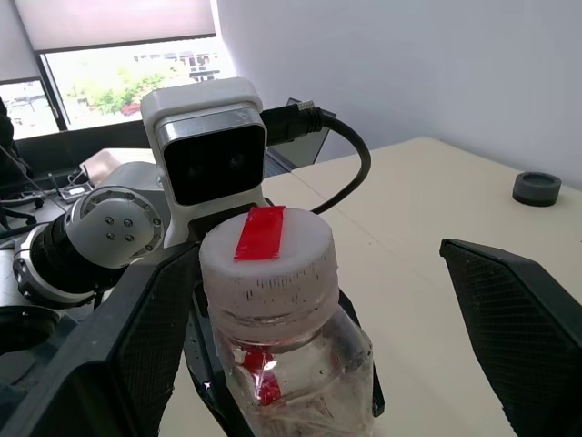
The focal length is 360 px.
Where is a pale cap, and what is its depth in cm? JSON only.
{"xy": [304, 257], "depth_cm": 9.1}
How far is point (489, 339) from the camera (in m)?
0.080
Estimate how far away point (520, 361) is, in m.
0.070
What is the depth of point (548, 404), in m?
0.063
